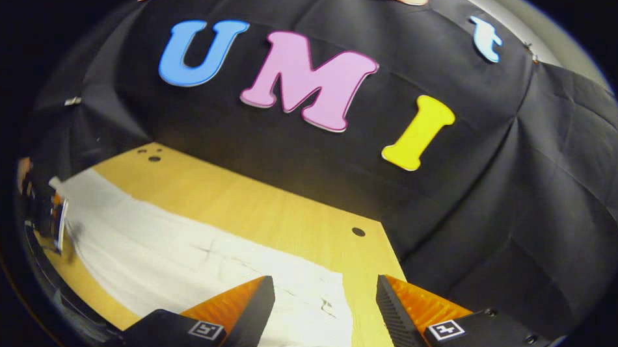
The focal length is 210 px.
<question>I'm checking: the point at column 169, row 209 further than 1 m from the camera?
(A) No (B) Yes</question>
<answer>A</answer>
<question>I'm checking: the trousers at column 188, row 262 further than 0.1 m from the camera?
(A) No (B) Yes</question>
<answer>B</answer>
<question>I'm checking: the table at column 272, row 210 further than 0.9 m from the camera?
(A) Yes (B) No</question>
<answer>B</answer>
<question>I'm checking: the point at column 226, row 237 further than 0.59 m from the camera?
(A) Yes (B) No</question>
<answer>B</answer>
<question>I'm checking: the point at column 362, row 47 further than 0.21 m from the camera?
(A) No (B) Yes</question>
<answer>B</answer>
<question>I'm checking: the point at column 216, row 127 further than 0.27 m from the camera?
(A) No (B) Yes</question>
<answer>B</answer>
